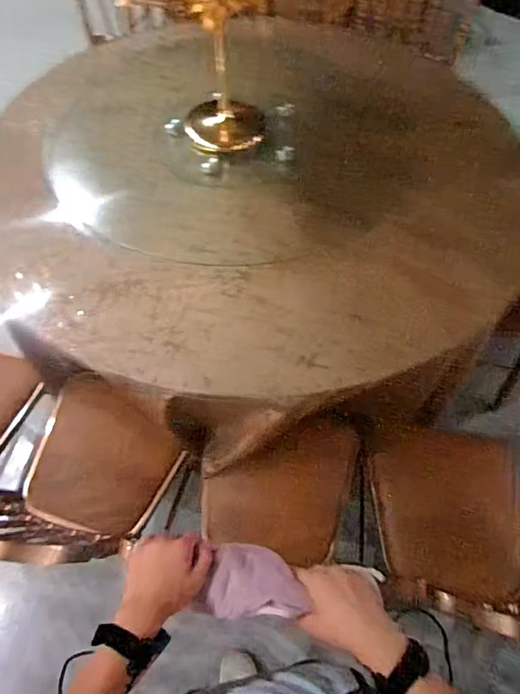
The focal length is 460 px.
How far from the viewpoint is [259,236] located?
1.142m

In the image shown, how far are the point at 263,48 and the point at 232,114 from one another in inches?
6.98

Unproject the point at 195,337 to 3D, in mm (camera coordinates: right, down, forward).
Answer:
(-133, -20, 959)

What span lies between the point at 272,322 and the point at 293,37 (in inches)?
29.40

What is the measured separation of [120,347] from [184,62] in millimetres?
1103

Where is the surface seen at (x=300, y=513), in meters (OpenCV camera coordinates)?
(0.099, 0.406, 1.123)

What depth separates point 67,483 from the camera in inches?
44.33

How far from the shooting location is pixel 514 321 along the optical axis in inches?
57.45

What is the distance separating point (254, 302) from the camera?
1026 millimetres

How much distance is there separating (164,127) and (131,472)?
0.964 meters

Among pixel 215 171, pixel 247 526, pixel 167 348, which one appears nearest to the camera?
pixel 167 348

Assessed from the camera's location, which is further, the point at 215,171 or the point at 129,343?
the point at 215,171

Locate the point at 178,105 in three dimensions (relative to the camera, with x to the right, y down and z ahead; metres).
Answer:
(-0.253, -0.749, 1.433)

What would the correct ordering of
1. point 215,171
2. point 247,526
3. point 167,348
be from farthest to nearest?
point 215,171 > point 247,526 > point 167,348

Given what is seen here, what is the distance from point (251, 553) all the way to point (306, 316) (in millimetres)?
521

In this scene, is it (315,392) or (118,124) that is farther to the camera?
(118,124)

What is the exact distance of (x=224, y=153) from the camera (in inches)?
51.46

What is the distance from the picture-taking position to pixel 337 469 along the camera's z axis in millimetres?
1123

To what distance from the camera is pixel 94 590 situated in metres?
0.671

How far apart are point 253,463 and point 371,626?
634 millimetres

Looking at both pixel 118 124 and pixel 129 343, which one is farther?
pixel 118 124

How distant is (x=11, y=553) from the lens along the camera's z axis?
24.98 inches

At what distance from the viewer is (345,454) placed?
1.127 metres
